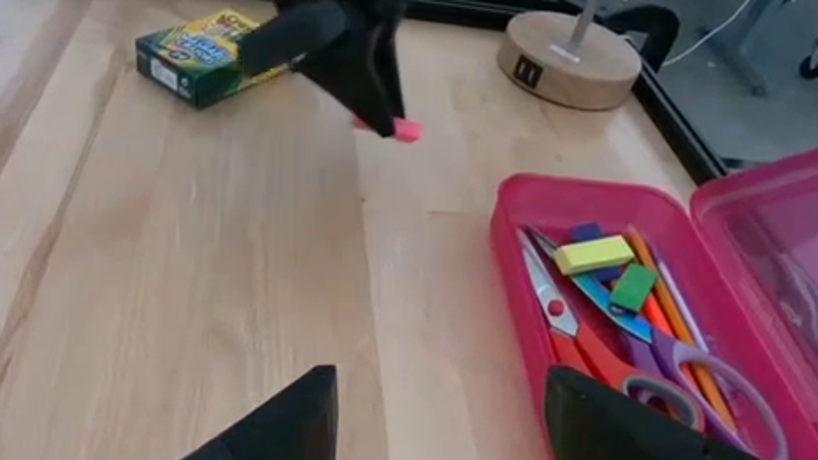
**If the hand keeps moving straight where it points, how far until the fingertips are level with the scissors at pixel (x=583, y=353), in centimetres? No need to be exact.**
20

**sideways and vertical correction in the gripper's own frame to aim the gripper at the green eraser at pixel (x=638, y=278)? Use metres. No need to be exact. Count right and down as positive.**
0.15, 0.07

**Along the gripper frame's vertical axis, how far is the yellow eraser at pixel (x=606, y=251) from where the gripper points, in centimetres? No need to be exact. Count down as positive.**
5

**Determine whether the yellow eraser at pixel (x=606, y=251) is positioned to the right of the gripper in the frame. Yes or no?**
Yes.

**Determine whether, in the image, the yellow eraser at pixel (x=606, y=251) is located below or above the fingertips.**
Above.

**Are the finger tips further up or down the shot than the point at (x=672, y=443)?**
Up.

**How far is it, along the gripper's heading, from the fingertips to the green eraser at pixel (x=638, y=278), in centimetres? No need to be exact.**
25

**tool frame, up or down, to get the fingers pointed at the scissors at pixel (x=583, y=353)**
down

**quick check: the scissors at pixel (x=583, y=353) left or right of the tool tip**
right

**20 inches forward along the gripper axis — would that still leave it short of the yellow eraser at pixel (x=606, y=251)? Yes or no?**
No.

